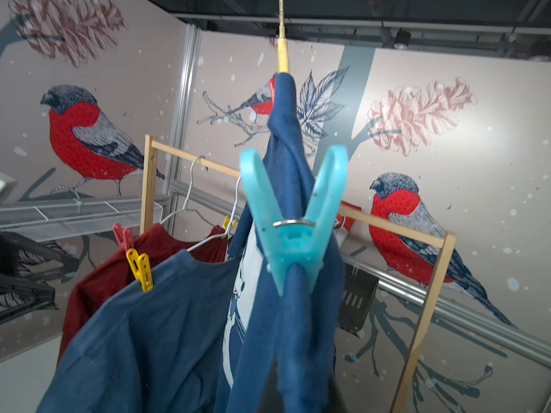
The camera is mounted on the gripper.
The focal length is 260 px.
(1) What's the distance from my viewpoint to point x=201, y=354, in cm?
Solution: The camera is 49.2 centimeters from point x=201, y=354.
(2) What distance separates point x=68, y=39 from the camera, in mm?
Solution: It's 661 millimeters away.
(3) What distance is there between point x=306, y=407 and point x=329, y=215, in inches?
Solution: Approximately 1.9 inches.
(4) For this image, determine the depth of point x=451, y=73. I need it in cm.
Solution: Close to 54.8 centimeters.
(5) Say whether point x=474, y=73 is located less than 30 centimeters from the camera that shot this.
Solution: no
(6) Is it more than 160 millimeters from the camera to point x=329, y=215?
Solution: no
